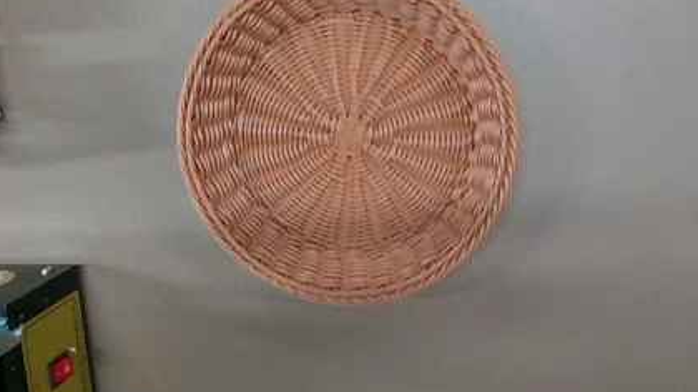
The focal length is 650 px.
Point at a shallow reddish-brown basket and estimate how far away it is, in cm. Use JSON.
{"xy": [351, 113], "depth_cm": 58.4}
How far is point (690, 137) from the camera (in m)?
0.591
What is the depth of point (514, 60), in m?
0.583
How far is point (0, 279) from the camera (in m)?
0.589
